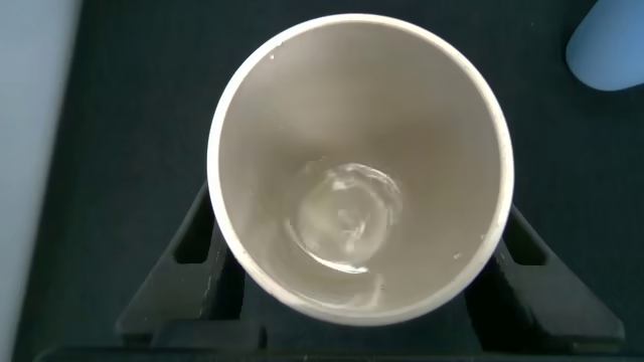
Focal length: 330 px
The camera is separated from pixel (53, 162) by 9 inches.
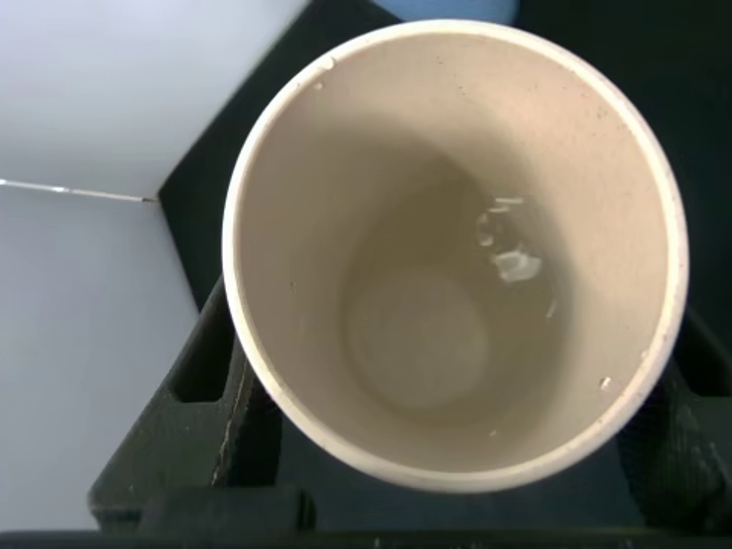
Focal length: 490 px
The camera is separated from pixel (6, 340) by 16 inches.
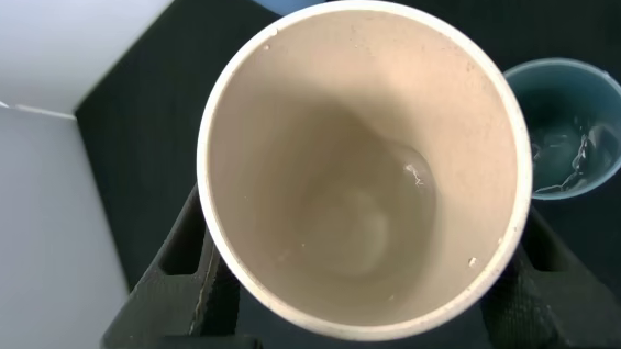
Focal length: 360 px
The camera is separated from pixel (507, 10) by 11 inches.
